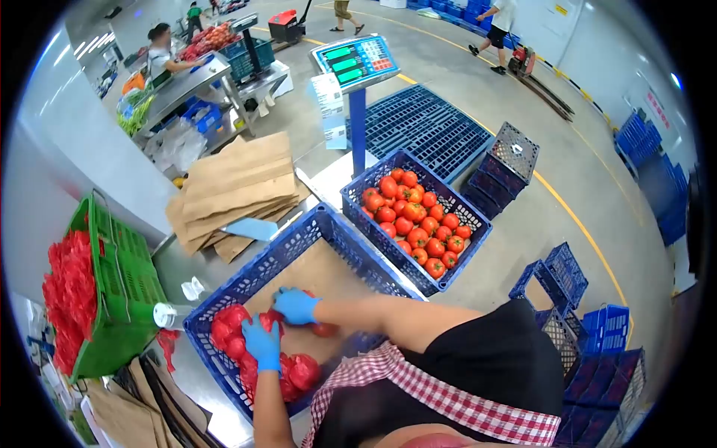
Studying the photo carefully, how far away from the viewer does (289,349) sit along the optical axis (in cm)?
54.6

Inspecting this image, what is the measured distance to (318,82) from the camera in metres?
0.47

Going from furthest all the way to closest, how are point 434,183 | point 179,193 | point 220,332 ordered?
1. point 434,183
2. point 179,193
3. point 220,332

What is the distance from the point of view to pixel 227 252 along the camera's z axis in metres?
0.66

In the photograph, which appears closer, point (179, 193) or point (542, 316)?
point (179, 193)

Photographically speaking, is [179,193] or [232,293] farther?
[179,193]

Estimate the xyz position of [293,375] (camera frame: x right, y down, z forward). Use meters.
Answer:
(-0.148, 0.374, 0.455)

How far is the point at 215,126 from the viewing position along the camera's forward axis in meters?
1.75

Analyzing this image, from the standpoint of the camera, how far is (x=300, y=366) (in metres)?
0.47

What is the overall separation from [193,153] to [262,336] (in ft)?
6.39

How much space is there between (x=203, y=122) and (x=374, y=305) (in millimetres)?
2267

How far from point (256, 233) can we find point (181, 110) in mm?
2320

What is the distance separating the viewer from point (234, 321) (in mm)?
513

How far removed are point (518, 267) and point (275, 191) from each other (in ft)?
5.84

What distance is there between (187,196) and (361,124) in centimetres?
65.7

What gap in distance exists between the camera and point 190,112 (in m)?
1.73

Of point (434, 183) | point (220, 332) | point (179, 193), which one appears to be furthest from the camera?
point (434, 183)

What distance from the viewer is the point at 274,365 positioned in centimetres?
40.9

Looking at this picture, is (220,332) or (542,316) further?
(542,316)

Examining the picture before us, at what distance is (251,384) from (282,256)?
36.7 centimetres

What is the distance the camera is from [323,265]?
0.63 m

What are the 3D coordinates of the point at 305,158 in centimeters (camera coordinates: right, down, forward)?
(-41.5, -53.6, 188.6)

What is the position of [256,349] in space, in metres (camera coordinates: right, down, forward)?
(-0.225, 0.296, 0.437)
